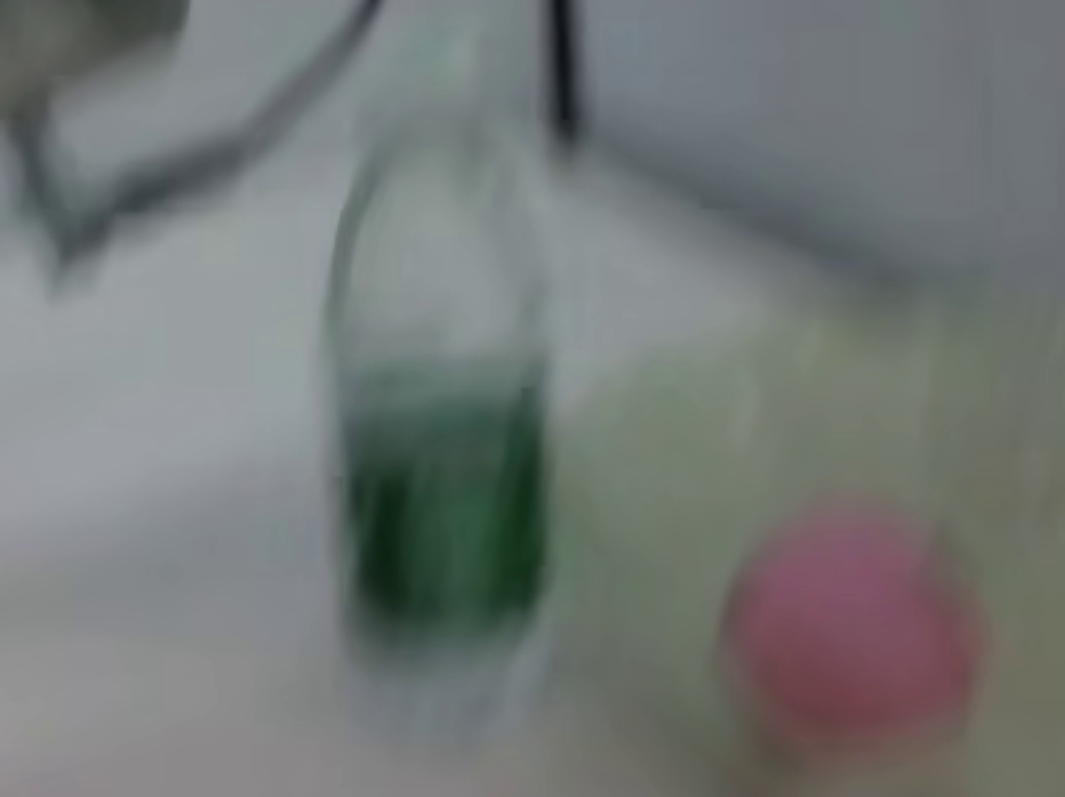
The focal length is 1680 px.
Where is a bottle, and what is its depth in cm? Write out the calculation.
Pixel: (439, 288)
Edge pixels: (425, 77), (454, 735)
Apparent span = √((454 - 425)² + (735 - 77)²) = 659 px
True span ≈ 17.9 cm
Distance = focal length × true span / apparent span = 1680 × 17.9 / 659 = 45.6 cm
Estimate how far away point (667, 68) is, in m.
0.824
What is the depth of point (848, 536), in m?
0.422
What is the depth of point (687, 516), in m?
0.507
